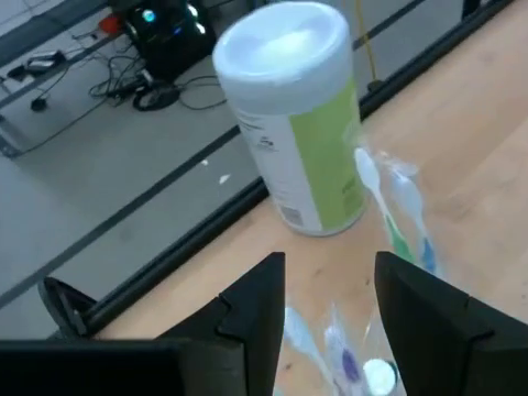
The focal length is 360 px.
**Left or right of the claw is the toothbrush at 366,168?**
It's right for the toothbrush at 366,168.

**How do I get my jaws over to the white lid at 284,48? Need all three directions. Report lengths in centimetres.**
Go 1.9 cm to the left, 7.1 cm up and 17.6 cm forward.

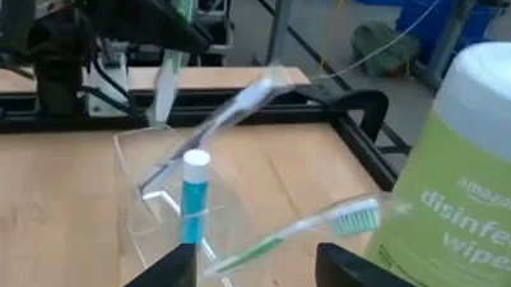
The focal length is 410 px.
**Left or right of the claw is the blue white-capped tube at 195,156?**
It's left for the blue white-capped tube at 195,156.

